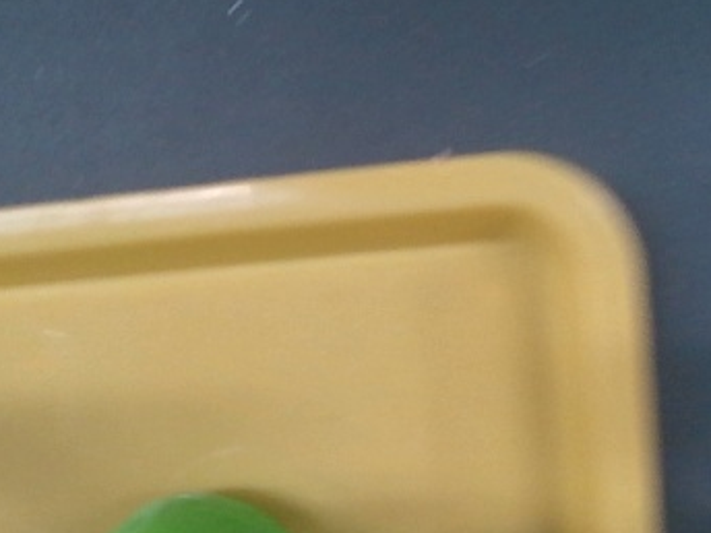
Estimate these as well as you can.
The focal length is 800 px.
I'd like the distance from the camera to the tray seen at (443, 341).
Answer: ~25.4 cm.
quick q: the surface at (112, 308) under 60 cm from the cam? Yes or no?
Answer: Yes.
I want to know how far the surface at (517, 25) is from the camera.
Answer: ~25.1 cm.
